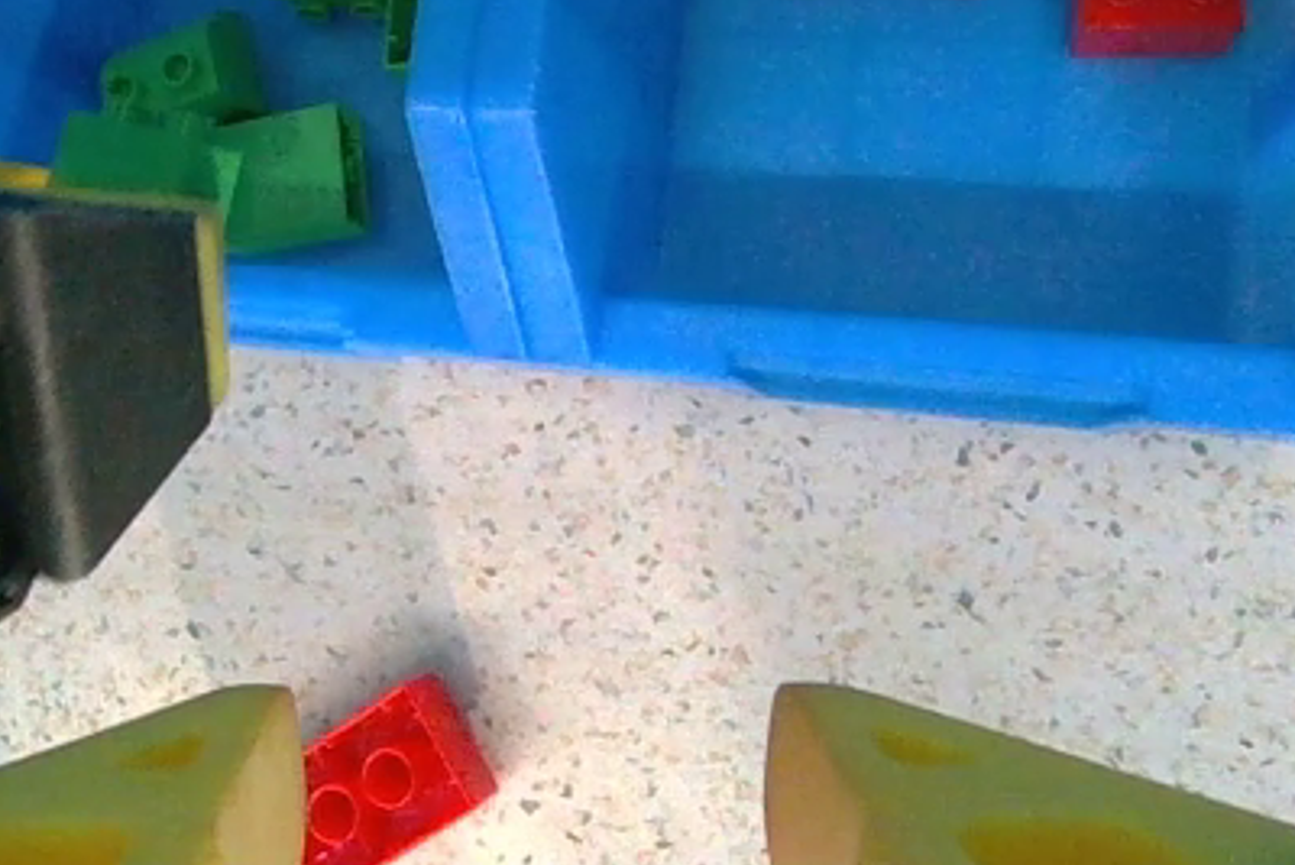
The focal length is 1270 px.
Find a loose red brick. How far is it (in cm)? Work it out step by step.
Pixel: (390, 785)
Opposite edges: (330, 734), (402, 849)
Size in the image = √((402 − 330)² + (849 − 734)²) = 136 px
Real size ≈ 3.0 cm
Distance from the camera = focal length × real size / size in the image = 1270 × 3.0 / 136 = 28.0 cm
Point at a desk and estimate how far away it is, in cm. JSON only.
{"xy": [930, 526], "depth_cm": 28.1}
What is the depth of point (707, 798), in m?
0.28
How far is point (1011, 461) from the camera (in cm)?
27.8
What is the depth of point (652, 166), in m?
0.29
